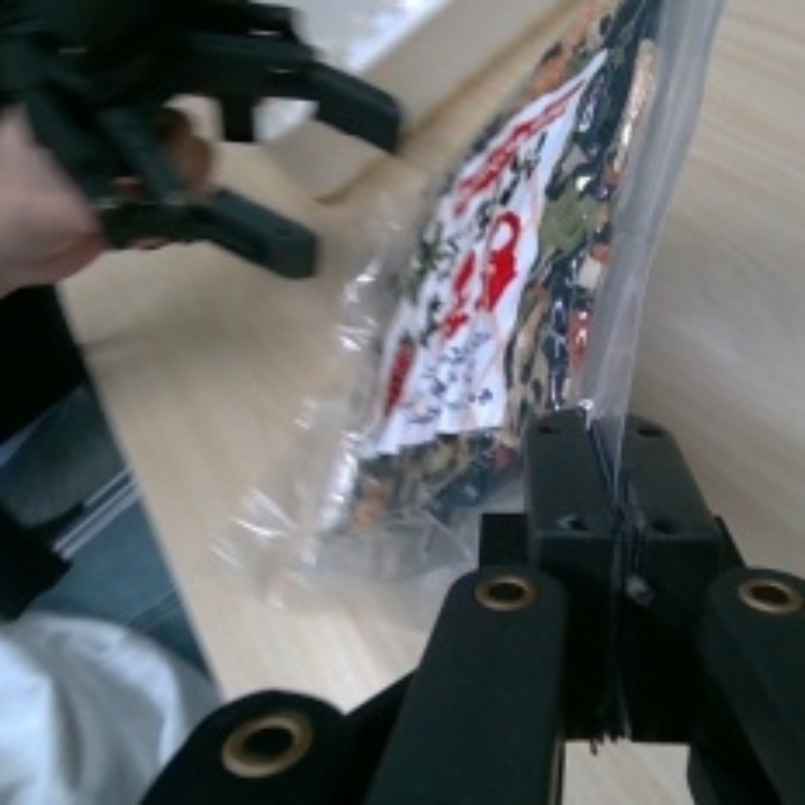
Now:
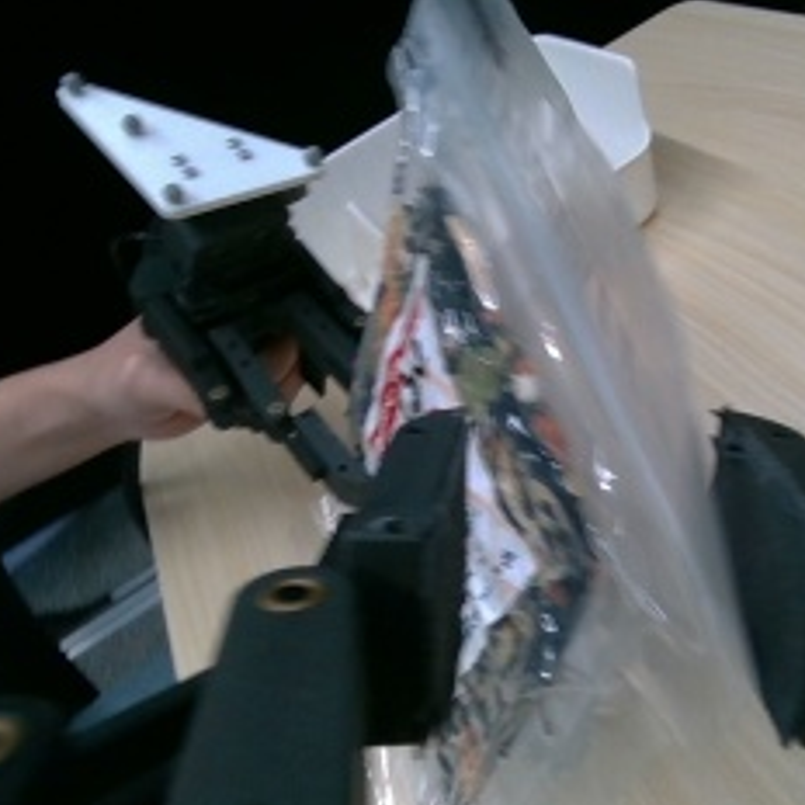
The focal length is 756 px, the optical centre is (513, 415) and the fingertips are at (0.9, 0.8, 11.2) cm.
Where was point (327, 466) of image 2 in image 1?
[262, 237]
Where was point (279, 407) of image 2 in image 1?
[180, 197]
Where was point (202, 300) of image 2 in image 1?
[97, 76]
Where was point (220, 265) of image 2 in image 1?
[100, 25]
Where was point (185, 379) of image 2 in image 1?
[78, 191]
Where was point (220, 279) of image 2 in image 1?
[104, 43]
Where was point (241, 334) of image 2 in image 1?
[140, 119]
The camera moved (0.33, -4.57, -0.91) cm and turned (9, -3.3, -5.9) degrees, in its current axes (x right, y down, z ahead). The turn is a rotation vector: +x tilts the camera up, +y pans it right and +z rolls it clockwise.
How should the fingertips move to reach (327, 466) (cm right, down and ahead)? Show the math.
Match in image 1: (262, 237)
Lens distortion: small
Without the rotation = (262, 237) rotated by (-9, 3.3, 5.9) degrees = (328, 339)
Parallax in y = 339 - 466 = -127 px
Pixels from centre = 339 - 415 = -76 px
Depth = (focal length * move down - pixels from centre * move ahead) / parallax = (756 * (-4.57) - (-76) * (-0.91)) / (-127) = (-3454.92 - 69.16) / (-127) = -3524.08 / (-127) = 27.7 cm
Right of the camera = (x - centre x) * depth / focal length = (327 - 513) * 27.7 / 756 = -6.8 cm
Down from the camera = (y - centre y) * depth / focal length = (466 - 415) * 27.7 / 756 = 1.9 cm
From the fingertips = (right, down, depth) - fingertips = (-6.8, 1.9, 27.7) - (0.9, 0.8, 11.2) = (-7.7, 1.1, 16.5) cm
Between the fingers? no
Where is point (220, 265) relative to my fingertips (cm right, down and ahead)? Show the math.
Match in image 1: (100, 25)
Lens distortion: small
Without the rotation = (100, 25) rotated by (-9, 3.3, 5.9) degrees = (212, 139)
Parallax in y = 139 - 265 = -126 px
Pixels from centre = 139 - 415 = -276 px
Depth = (focal length * move down - pixels from centre * move ahead) / parallax = (756 * (-4.57) - (-276) * (-0.91)) / (-126) = (-3454.92 - 251.16) / (-126) = -3706.08 / (-126) = 29.4 cm
Right of the camera = (x - centre x) * depth / focal length = (220 - 513) * 29.4 / 756 = -11.4 cm
Down from the camera = (y - centre y) * depth / focal length = (265 - 415) * 29.4 / 756 = -5.8 cm
From the fingertips = (right, down, depth) - fingertips = (-11.4, -5.8, 29.4) - (0.9, 0.8, 11.2) = (-12.3, -6.6, 18.2) cm
Between the fingers? no
